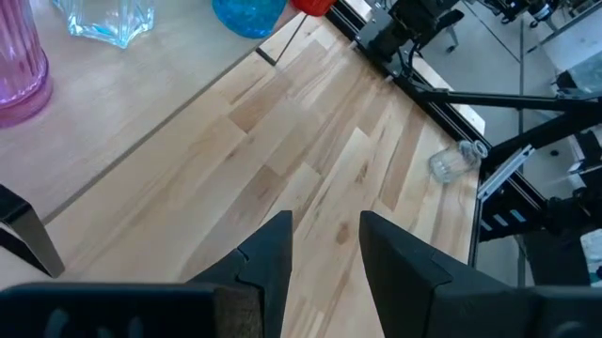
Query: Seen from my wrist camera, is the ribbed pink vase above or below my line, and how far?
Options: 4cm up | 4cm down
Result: 4cm up
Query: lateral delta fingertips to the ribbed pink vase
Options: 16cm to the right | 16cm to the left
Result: 16cm to the left
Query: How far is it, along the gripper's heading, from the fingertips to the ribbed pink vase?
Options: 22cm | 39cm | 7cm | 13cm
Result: 7cm
